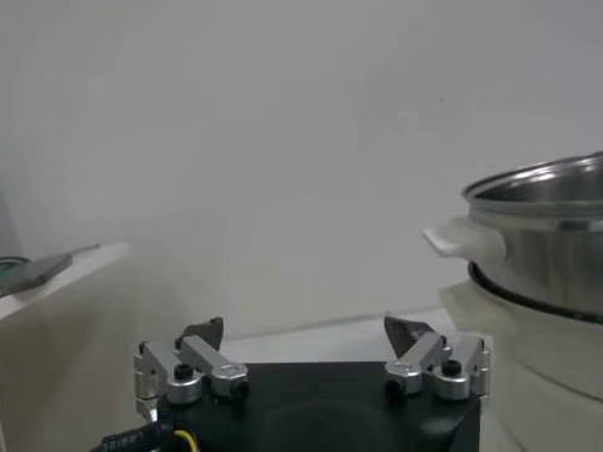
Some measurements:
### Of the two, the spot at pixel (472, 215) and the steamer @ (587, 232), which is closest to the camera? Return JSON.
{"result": "steamer @ (587, 232)"}

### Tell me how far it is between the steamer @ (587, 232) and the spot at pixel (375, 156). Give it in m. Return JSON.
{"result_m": 0.42}

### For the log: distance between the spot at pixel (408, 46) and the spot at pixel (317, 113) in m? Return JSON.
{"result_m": 0.16}

